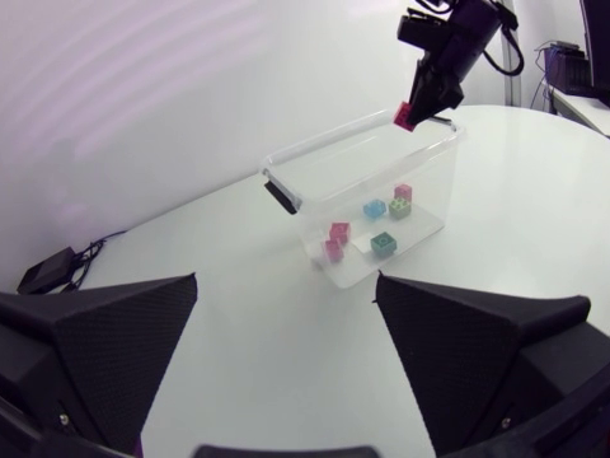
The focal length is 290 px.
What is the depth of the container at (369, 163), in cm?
49.0
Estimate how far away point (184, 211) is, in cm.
78.6
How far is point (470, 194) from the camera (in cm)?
49.6
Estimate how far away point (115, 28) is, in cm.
55.4
